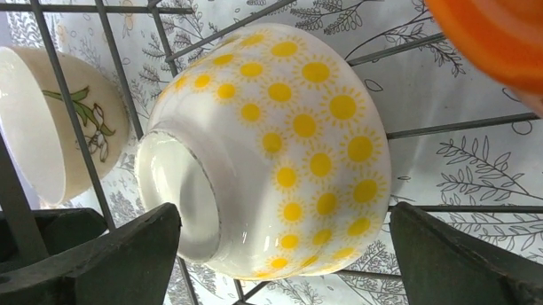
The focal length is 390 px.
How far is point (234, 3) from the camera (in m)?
0.201
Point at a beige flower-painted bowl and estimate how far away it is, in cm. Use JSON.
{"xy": [28, 120], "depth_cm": 29.8}
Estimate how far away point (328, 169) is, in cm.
13.0
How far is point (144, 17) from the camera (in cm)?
25.4
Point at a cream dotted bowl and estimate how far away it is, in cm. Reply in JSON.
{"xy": [263, 149], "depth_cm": 12.6}
